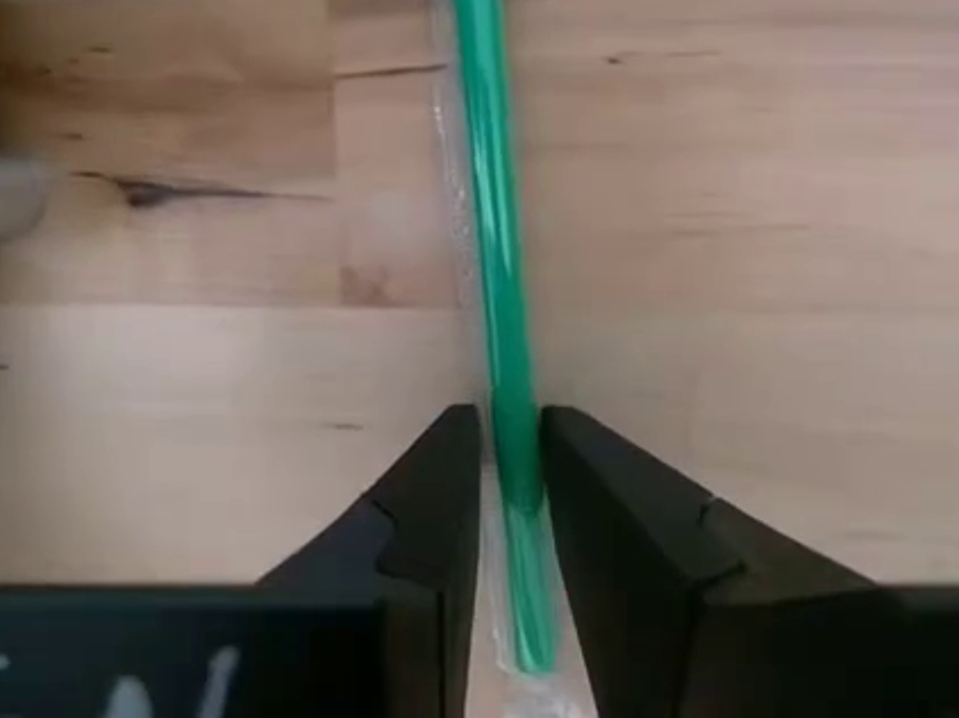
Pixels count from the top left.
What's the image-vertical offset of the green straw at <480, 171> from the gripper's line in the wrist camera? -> Up: 4.0 cm.
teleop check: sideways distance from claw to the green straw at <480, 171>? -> Left: 0.6 cm.
